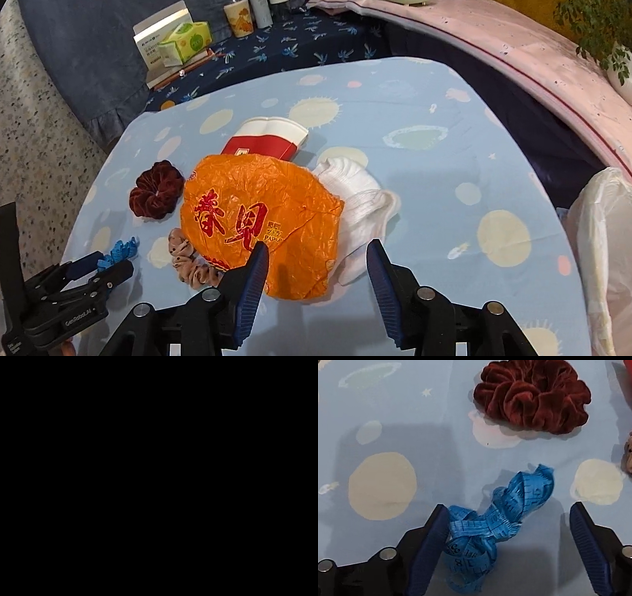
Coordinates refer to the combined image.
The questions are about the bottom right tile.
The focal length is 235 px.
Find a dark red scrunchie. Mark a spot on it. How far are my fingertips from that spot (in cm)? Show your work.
Where the fingertips would meet: at (508, 506), depth: about 13.1 cm
Dark red scrunchie: at (533, 397), depth: about 14.7 cm
Forward = object depth - fingertip depth = 14.7 - 13.1 = 1.6 cm
Right of the fingertips: about 1.6 cm
Down from the fingertips: about -6.5 cm
Straight-line distance = sqrt(forward^2 + right^2 + down^2) = sqrt(1.6^2 + 1.6^2 + (-6.5)^2) = 6.9 cm
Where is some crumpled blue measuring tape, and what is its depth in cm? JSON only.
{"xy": [492, 529], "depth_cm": 11.0}
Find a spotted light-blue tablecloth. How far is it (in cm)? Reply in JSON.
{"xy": [393, 410], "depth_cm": 17.4}
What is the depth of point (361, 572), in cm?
6.6
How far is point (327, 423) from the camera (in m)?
0.166
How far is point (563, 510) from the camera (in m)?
0.133
